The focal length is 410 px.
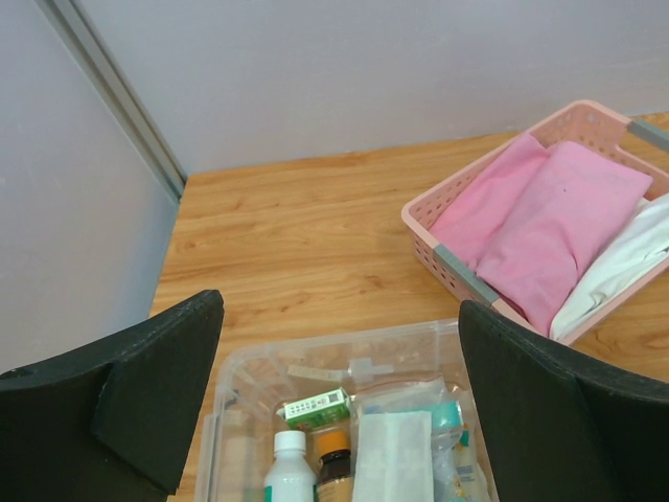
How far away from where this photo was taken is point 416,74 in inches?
21.22

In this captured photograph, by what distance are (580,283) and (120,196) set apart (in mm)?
546

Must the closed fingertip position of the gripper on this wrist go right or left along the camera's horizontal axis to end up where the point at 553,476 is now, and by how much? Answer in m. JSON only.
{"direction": "right", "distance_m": 0.044}

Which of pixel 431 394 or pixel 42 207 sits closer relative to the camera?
pixel 431 394

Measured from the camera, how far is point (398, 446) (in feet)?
1.093

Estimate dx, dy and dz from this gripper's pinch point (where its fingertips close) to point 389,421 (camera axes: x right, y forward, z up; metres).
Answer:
(0.042, 0.201, -0.125)

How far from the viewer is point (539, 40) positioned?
0.504 meters

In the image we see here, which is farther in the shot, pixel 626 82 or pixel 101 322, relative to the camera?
pixel 626 82

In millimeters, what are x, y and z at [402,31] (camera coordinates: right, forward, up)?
(76, 493, 271)

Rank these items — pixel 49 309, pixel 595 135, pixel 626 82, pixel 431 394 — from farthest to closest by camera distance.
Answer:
pixel 626 82
pixel 595 135
pixel 49 309
pixel 431 394

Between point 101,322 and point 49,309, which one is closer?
point 49,309

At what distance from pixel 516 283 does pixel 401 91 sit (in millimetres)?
324

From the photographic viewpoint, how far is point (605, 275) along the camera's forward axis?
36.4cm

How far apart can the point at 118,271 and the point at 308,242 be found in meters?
0.245

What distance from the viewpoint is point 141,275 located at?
0.561 m

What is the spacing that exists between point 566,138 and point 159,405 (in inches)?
22.80

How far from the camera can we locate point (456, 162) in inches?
23.26

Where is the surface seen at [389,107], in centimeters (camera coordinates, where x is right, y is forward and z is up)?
(6.9, 57.8, 20.9)

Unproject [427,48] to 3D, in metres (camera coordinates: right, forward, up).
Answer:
(0.108, 0.511, 0.260)

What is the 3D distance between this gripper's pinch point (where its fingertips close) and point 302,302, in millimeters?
349

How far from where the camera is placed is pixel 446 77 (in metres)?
0.543

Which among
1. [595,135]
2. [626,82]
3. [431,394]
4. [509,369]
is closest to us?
[509,369]

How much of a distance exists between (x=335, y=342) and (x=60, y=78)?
1.408 ft

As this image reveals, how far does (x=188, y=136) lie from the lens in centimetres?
60.8

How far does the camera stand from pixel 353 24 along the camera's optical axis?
485 millimetres

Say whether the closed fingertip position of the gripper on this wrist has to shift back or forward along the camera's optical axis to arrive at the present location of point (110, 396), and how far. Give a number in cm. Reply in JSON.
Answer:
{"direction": "back", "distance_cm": 7.1}

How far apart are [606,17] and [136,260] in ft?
2.196
